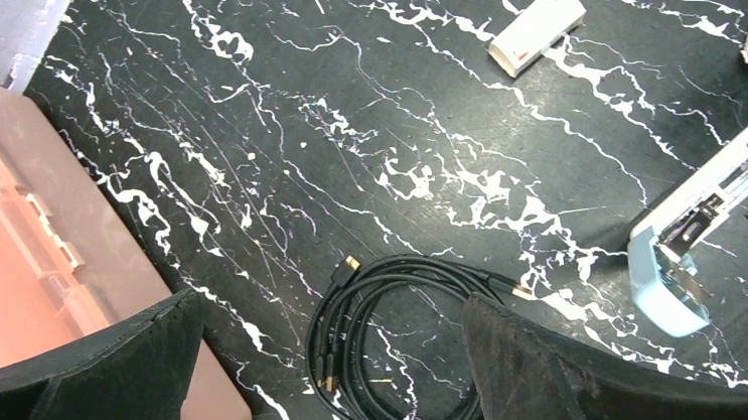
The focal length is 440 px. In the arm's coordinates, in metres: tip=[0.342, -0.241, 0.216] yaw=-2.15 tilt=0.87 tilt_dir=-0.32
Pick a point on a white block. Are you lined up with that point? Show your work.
White block: at (526, 44)
Where the gripper would land if lowered straight down: (407, 259)
Gap right in the image: about 0.080 m
Gap up in the image: about 0.147 m
Image right, in the arm's axes = (cos(yaw), sin(yaw)) = (cos(-2.15), sin(-2.15)) = (-0.547, -0.837)
Image up, in the arm's axes = (-sin(yaw), cos(yaw)) = (0.837, -0.547)
Move = gap right * image right + gap up * image up = 0.080 * (-0.547, -0.837) + 0.147 * (0.837, -0.547) = (0.079, -0.147) m
New position = tip + move = (0.342, -0.241) + (0.079, -0.147) = (0.421, -0.388) m
Distance to move = sqrt(0.079^2 + (-0.147)^2) = 0.167 m
Lined up (within 0.02 m)? 0.167 >= 0.02, so no
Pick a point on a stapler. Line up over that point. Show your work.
Stapler: at (692, 212)
Where the gripper would land if lowered straight down: (407, 259)
Gap right in the image: about 0.173 m
Gap up in the image: about 0.035 m
Image right, in the arm's axes = (cos(yaw), sin(yaw)) = (cos(-2.15), sin(-2.15)) = (-0.547, -0.837)
Image up, in the arm's axes = (-sin(yaw), cos(yaw)) = (0.837, -0.547)
Move = gap right * image right + gap up * image up = 0.173 * (-0.547, -0.837) + 0.035 * (0.837, -0.547) = (-0.065, -0.164) m
New position = tip + move = (0.342, -0.241) + (-0.065, -0.164) = (0.277, -0.405) m
Distance to move = sqrt((-0.065)^2 + (-0.164)^2) = 0.176 m
Lined up to begin with (within 0.02 m)? 0.176 >= 0.02, so no
